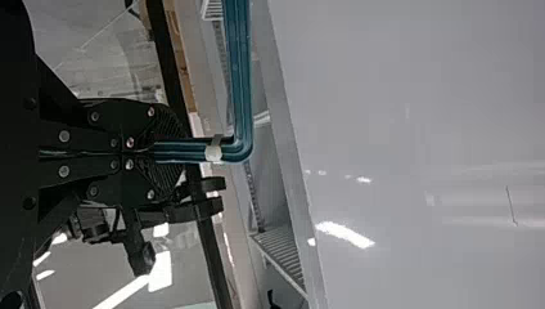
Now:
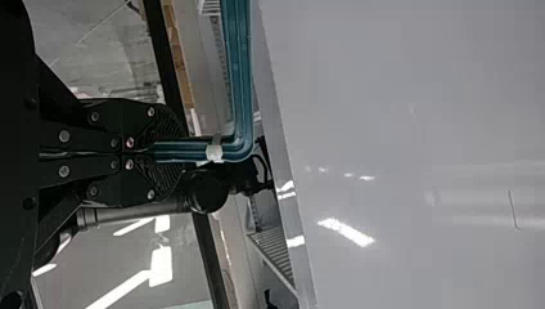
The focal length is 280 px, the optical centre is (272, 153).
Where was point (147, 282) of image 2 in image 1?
[146, 287]
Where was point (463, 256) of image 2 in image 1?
[465, 255]
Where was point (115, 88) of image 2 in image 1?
[115, 92]
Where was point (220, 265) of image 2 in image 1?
[223, 267]
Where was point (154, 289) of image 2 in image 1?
[154, 293]
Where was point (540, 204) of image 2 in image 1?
[537, 203]
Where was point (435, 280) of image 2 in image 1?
[439, 278]
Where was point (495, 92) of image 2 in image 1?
[494, 96]
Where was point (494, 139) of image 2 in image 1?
[493, 142]
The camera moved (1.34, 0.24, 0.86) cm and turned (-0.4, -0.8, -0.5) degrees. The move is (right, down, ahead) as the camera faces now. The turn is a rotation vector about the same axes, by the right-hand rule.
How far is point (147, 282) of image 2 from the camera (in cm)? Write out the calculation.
Same point in image 1: (146, 287)
Lens distortion: small
Corrected for the turn = (146, 287) rotated by (0.4, 0.8, 0.5) degrees = (150, 283)
Disparity in x = 150 - 147 = 3 px, too small to triangulate
Estimated depth ≈ 69.2 cm
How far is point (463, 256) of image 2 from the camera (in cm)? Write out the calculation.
Same point in image 1: (465, 255)
Lens distortion: small
Corrected for the turn = (465, 255) rotated by (0.4, 0.8, 0.5) degrees = (469, 255)
Disparity in x = 469 - 463 = 6 px, too small to triangulate
Estimated depth ≈ 28.5 cm
